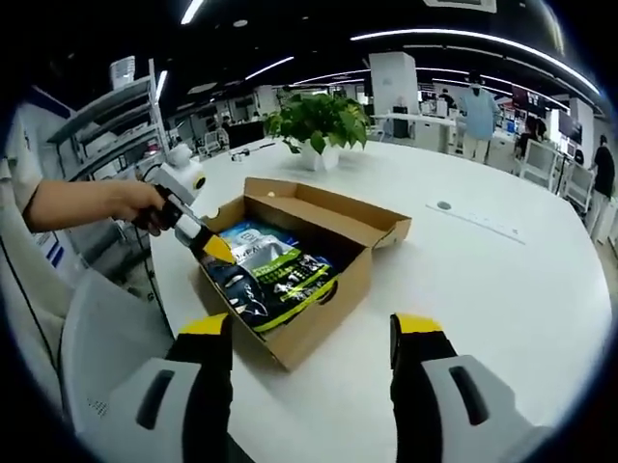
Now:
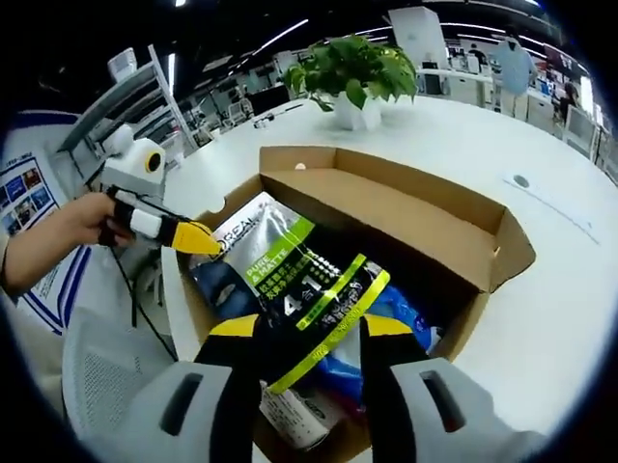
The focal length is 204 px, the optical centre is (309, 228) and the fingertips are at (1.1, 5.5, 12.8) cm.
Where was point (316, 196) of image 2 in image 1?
[282, 209]
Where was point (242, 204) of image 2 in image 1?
[232, 214]
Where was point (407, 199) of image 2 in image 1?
[342, 217]
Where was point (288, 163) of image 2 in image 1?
[263, 190]
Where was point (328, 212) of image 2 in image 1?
[289, 218]
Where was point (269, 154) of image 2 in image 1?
[251, 183]
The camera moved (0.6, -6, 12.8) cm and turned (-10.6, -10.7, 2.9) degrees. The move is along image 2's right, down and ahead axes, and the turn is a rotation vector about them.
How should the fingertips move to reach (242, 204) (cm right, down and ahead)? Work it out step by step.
Same point in image 1: (232, 214)
Lens distortion: too large to triangulate
Depth ≈ 27.6 cm
Right of the camera ≈ -9.4 cm
Down from the camera ≈ -3.4 cm
From the fingertips = (right, down, depth) − fingertips = (-9.4, -3.4, 27.6) − (1.1, 5.5, 12.8) = (-10.5, -8.9, 14.8) cm
Is that point where the fingertips would close? no
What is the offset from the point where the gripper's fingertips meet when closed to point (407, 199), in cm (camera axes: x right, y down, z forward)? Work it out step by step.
Same point in image 1: (342, 217)
Lens distortion: too large to triangulate
Depth ≈ 24.4 cm
Right of the camera ≈ 12.9 cm
Down from the camera ≈ -3.8 cm
From the fingertips = (right, down, depth) − fingertips = (12.9, -3.8, 24.4) − (1.1, 5.5, 12.8) = (11.8, -9.3, 11.6) cm
Is that point where the fingertips would close? no
